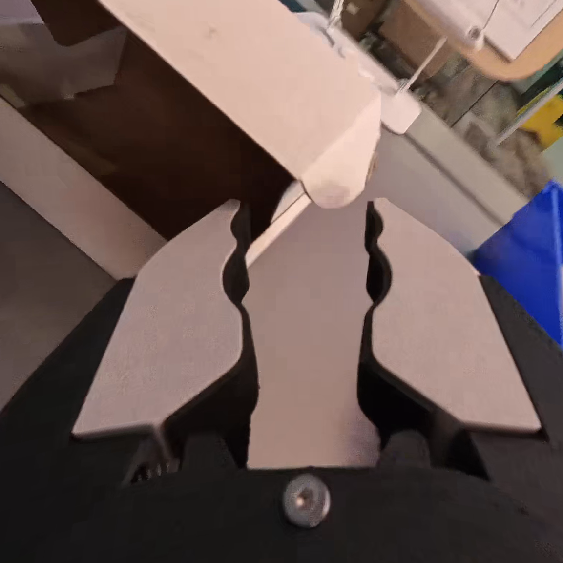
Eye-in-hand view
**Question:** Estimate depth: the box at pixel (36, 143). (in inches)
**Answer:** around 6.5in

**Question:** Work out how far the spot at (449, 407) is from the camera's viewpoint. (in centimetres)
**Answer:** around 6.7cm

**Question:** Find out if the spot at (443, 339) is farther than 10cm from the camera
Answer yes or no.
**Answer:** no

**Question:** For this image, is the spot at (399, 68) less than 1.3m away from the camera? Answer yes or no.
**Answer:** no

